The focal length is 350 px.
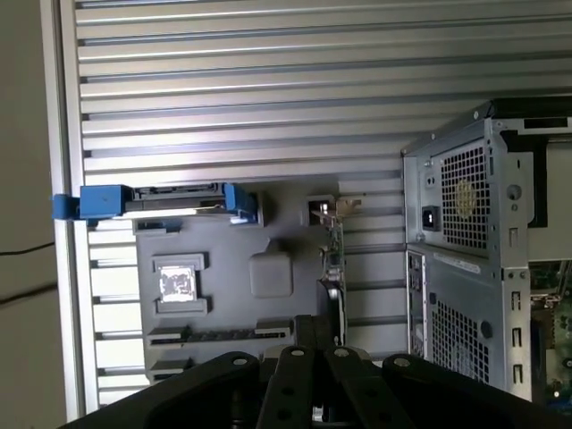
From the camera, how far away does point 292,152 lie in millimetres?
375

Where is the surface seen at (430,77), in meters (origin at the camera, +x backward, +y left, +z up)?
(-0.372, -0.153, 0.150)

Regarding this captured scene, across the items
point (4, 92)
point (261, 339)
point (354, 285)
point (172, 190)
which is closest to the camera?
point (172, 190)

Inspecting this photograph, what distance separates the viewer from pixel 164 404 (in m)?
0.08

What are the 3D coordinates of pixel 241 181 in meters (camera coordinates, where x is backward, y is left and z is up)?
(-0.377, 0.048, 0.039)

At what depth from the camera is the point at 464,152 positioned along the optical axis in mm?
270

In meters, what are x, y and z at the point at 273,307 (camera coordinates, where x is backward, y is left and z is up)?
(-0.371, 0.014, -0.093)

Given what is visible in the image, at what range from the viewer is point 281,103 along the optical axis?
1.229 feet

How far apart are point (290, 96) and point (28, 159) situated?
1.19 meters

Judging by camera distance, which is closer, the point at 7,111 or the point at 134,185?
the point at 134,185

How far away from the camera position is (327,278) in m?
0.32

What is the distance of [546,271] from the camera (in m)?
0.36

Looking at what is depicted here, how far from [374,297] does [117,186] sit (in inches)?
10.82

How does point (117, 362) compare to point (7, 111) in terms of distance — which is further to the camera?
point (7, 111)

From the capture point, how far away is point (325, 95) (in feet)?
1.23

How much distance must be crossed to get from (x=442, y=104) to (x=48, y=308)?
1.34 m

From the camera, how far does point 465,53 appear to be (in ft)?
1.22

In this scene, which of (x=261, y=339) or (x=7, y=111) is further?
(x=7, y=111)

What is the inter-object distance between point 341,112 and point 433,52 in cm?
11.7

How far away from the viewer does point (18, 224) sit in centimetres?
118.1

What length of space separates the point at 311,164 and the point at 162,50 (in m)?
0.20

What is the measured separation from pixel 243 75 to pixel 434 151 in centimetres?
20.9

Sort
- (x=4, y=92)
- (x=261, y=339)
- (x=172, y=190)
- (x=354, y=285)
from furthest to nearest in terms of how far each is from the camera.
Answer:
(x=4, y=92)
(x=354, y=285)
(x=261, y=339)
(x=172, y=190)
